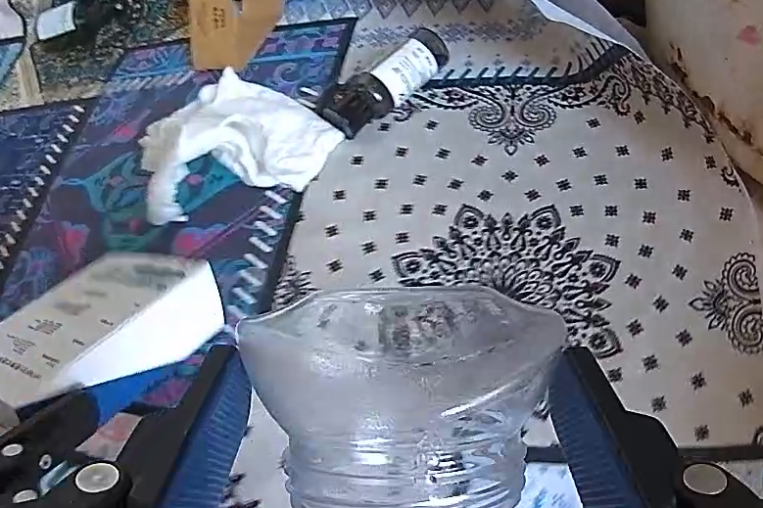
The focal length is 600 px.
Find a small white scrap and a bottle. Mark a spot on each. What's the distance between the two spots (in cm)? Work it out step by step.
Small white scrap: at (256, 131), depth ≈ 31.4 cm
Bottle: at (375, 91), depth ≈ 31.4 cm
Difference in the image plane ≈ 6.7 cm
Depth difference = 31.4 - 31.4 = 0.0 cm
Distance = sqrt(difference in the image plane^2 + depth difference^2) = sqrt(6.7^2 + 0.0^2) = 6.7 cm
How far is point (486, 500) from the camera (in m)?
0.106
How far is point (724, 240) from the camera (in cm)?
24.3
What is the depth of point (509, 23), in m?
0.357
